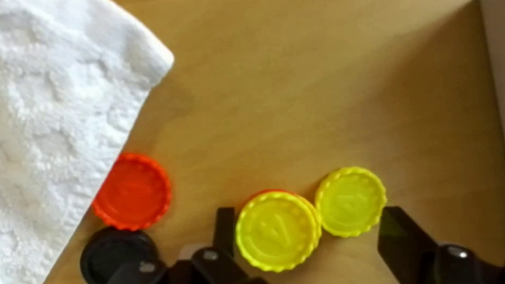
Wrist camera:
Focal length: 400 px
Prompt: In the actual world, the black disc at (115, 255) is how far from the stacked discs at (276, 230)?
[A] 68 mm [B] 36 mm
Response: A

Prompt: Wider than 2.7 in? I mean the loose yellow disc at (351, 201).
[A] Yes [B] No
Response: B

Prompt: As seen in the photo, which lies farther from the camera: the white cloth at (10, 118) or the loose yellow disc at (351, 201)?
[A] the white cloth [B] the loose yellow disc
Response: B

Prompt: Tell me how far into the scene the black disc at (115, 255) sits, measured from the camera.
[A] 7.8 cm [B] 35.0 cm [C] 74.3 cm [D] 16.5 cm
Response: D

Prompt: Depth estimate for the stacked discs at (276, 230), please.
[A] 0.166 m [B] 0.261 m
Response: A

